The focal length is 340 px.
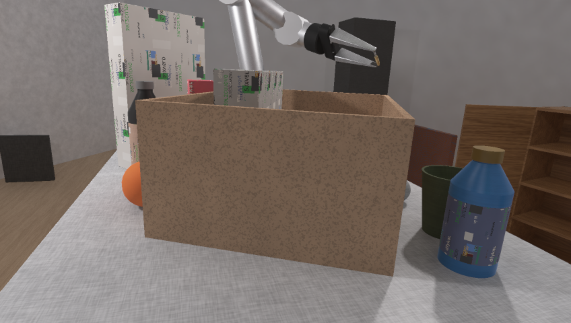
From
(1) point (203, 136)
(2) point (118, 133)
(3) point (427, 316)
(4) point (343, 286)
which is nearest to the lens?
(3) point (427, 316)

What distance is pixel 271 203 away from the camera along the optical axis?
0.38 m

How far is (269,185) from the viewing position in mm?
373

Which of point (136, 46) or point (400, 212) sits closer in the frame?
point (400, 212)

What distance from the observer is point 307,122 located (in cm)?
34.7

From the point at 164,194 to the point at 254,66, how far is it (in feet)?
1.94

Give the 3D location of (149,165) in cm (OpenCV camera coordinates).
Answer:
(-16.0, 0.4, 40.0)

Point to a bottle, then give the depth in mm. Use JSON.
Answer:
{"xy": [477, 215], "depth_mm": 356}

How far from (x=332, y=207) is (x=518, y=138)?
5.963 ft

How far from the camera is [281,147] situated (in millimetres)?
359

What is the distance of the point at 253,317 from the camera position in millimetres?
298

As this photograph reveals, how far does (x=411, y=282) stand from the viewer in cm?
35.8

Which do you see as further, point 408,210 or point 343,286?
point 408,210

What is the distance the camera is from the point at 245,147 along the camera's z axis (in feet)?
1.21

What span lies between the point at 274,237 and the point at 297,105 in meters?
0.41

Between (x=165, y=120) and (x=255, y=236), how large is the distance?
0.545 ft

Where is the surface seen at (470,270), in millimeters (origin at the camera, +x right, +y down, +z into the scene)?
(201, 119, 371)

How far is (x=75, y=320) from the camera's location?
11.21 inches
